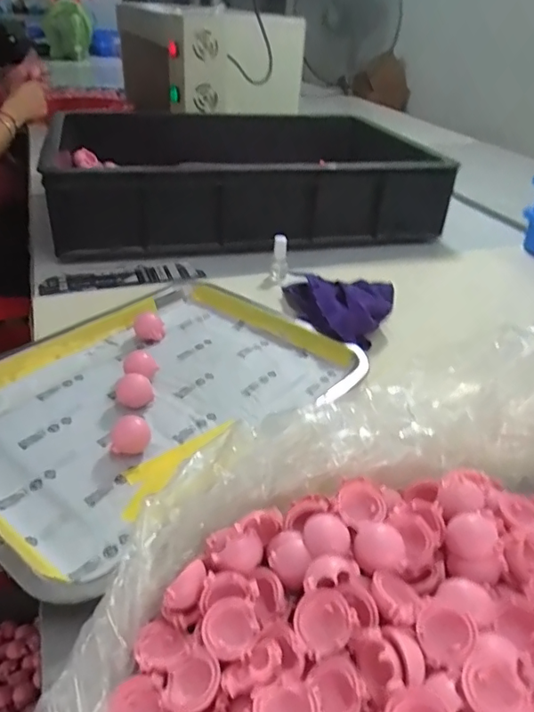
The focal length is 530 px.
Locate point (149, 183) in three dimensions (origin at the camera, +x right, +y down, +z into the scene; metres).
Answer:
(-0.142, -0.207, 0.636)

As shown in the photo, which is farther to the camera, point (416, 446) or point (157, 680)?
point (416, 446)

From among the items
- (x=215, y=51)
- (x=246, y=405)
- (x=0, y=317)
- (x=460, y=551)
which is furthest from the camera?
(x=0, y=317)

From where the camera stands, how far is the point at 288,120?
102.4 centimetres

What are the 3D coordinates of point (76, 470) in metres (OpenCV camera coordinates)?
(-0.141, 0.085, 0.393)

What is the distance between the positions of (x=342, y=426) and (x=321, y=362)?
0.173 metres

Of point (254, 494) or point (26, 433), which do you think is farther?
point (26, 433)

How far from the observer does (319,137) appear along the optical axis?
1.015 metres

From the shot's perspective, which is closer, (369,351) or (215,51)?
(369,351)

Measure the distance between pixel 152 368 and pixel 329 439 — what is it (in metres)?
0.203

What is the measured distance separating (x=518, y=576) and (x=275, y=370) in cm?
28.4

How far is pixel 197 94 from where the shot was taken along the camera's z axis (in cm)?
104.4

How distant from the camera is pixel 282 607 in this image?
288 millimetres

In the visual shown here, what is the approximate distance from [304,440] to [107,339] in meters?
0.279

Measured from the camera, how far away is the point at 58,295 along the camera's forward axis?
0.616 m

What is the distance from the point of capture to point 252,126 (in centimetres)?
101.1

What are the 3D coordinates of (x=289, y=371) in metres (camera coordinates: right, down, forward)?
(0.022, 0.015, 0.522)

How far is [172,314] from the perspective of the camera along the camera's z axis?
0.592 metres

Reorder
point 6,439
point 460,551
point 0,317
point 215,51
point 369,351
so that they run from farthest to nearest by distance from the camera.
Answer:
point 0,317
point 215,51
point 369,351
point 6,439
point 460,551

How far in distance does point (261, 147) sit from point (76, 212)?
0.500 metres

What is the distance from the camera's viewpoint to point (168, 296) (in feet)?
1.998

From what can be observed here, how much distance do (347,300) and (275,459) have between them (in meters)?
0.261

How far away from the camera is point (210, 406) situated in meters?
0.465
